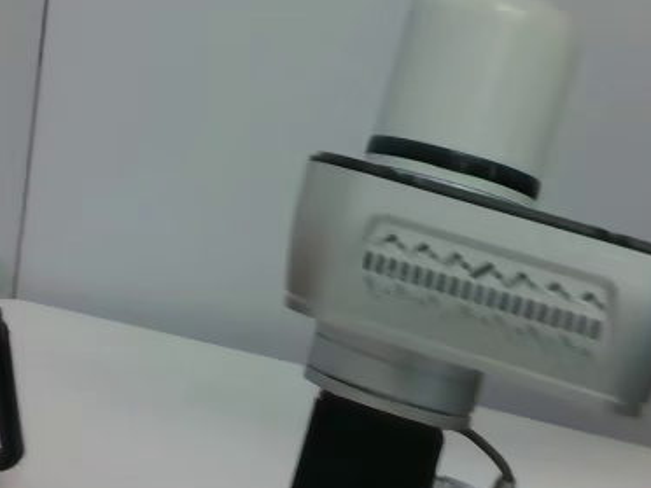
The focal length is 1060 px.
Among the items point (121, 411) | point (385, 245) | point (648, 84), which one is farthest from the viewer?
point (648, 84)

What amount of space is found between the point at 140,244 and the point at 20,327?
0.137 meters

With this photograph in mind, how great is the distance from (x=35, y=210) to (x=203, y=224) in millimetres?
155

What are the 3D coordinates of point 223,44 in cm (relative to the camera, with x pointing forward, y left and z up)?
(90.4, 8.7, 17.1)

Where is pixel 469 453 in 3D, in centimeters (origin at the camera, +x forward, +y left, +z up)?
(78.3, -10.2, -15.0)

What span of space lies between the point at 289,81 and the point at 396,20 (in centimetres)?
10.2

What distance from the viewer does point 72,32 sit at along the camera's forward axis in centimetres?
91.3

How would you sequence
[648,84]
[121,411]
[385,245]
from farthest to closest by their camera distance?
[648,84] → [121,411] → [385,245]

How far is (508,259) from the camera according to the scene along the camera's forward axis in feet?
1.178

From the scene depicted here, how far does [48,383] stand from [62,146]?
0.260 metres

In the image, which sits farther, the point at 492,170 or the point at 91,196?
the point at 91,196

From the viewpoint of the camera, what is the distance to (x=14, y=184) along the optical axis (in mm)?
928

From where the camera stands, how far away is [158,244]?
3.096 feet

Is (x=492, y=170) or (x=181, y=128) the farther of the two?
(x=181, y=128)

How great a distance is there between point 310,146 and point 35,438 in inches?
14.31

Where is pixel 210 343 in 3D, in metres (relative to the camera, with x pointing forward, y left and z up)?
(0.957, 0.103, -0.090)

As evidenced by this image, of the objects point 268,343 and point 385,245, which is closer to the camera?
point 385,245

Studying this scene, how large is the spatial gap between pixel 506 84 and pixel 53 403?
0.448 metres

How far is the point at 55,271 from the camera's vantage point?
957 millimetres

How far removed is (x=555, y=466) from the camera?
79.3 cm

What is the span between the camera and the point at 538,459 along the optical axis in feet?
2.620

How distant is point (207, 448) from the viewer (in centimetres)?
70.3

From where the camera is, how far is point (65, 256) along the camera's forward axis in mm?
954
